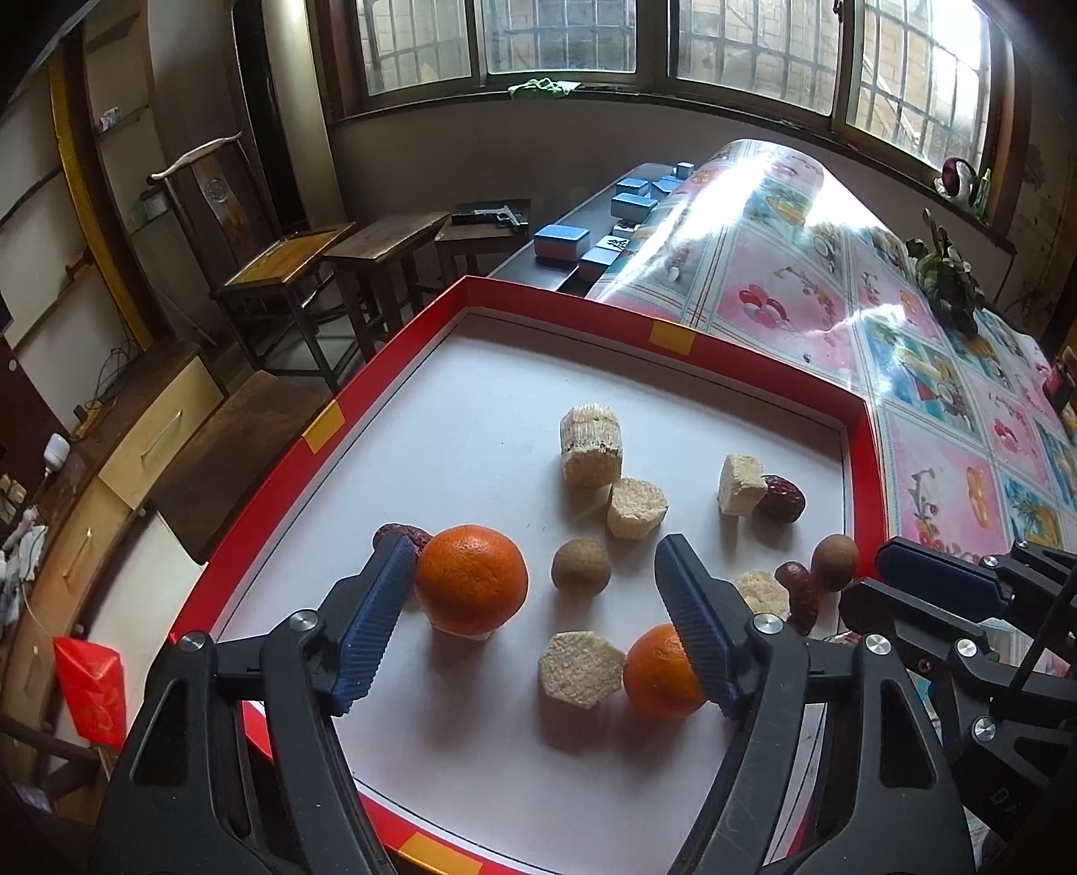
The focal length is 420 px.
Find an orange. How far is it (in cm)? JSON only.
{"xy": [469, 572], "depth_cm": 10.9}
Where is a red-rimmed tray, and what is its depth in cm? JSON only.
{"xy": [503, 357], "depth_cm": 23.9}
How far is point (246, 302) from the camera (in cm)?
110.4
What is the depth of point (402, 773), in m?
0.108
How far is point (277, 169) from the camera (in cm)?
111.7
